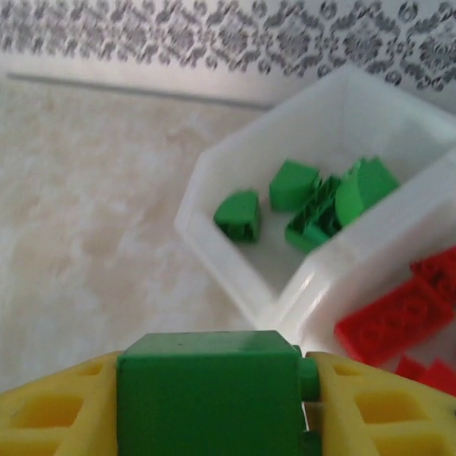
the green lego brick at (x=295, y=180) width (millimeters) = 31
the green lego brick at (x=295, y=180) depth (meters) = 0.292
